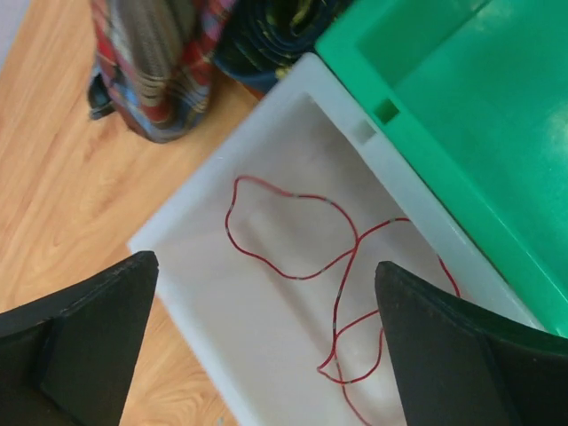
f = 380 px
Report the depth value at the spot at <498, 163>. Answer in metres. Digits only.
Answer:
0.181
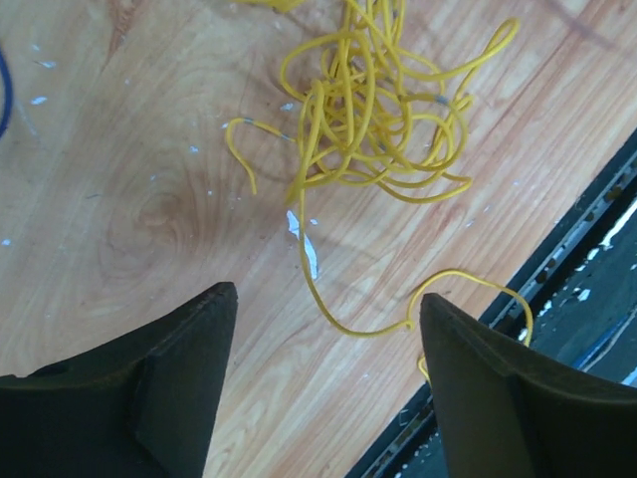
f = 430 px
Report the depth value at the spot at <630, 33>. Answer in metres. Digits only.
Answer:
0.174
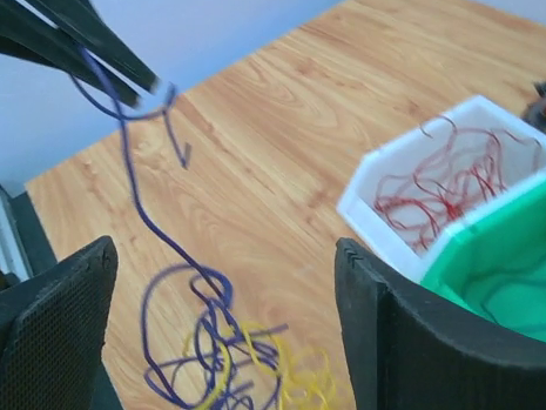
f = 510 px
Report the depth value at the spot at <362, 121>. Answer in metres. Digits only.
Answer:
0.647
